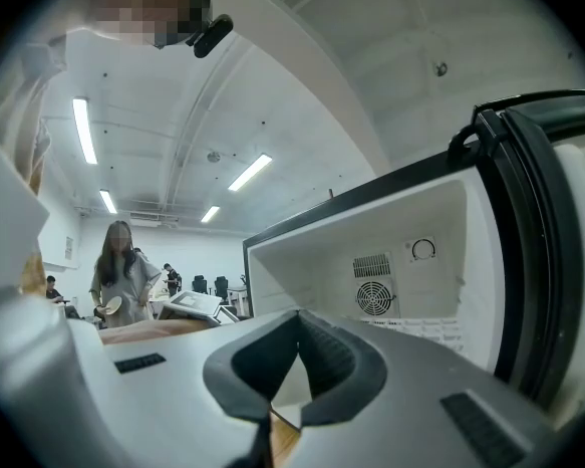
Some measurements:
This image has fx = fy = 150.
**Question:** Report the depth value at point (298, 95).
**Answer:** 191.7 cm.

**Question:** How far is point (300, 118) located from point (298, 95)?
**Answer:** 45.4 cm.

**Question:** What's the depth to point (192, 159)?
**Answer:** 278.8 cm.

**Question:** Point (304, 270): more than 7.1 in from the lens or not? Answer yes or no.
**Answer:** Yes.

